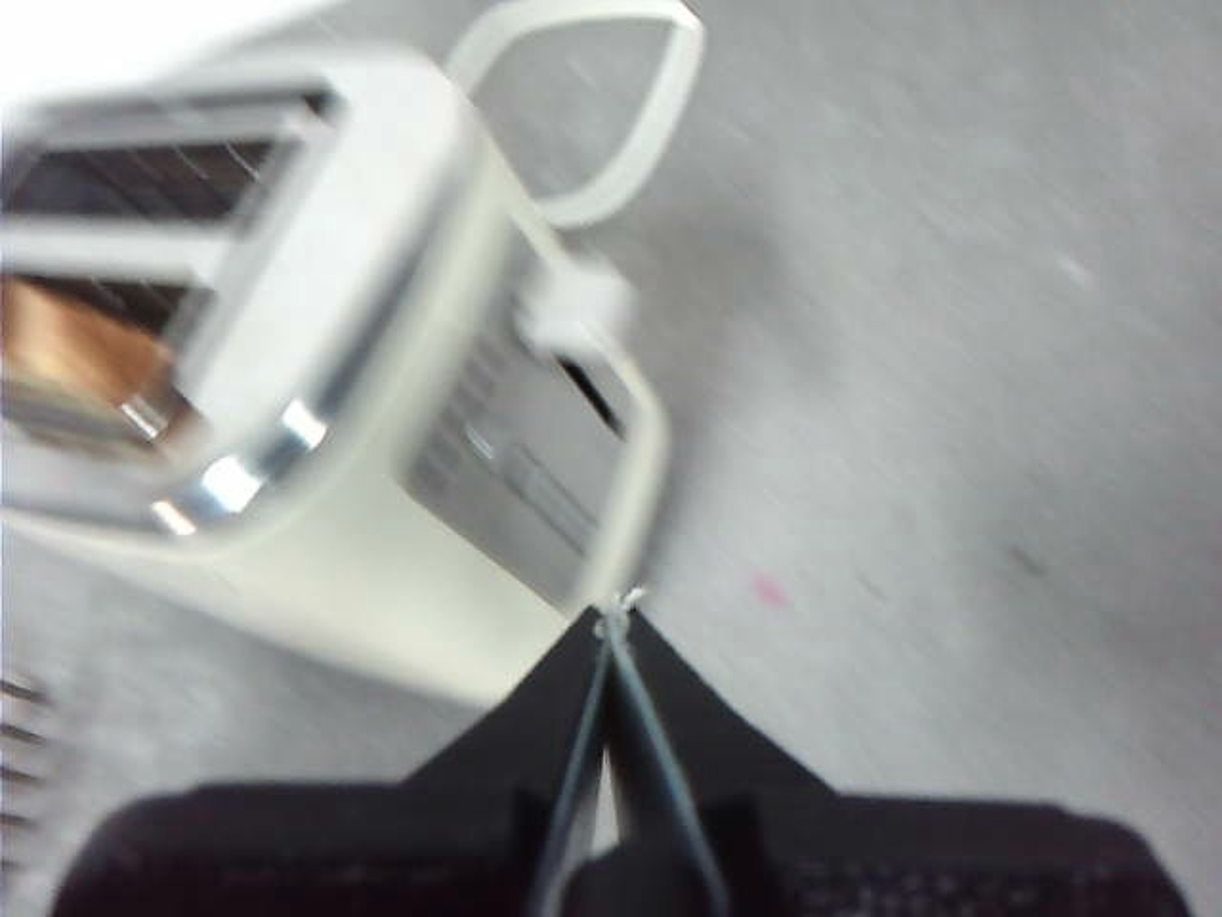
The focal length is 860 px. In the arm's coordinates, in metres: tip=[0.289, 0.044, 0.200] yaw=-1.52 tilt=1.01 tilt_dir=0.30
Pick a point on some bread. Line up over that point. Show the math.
Bread: at (77, 352)
Spot straight below the gripper: (828, 835)
Offset right in the image ≈ -0.137 m
Offset up in the image ≈ 0.083 m
Image right, in the arm's axes = (cos(yaw), sin(yaw)) = (cos(-1.52), sin(-1.52)) = (0.051, -0.999)
Image up, in the arm's axes = (-sin(yaw), cos(yaw)) = (0.999, 0.051)
Move = offset right × image right + offset up × image up = -0.137 × (0.051, -0.999) + 0.083 × (0.999, 0.051) = (0.076, 0.141) m
Target = tip + move = (0.289, 0.044) + (0.076, 0.141) = (0.365, 0.185) m
Distance to move = √(0.076² + 0.141²) = 0.160 m
Lined up before the move (within 0.02 m)? 0.160 ≥ 0.02, so no
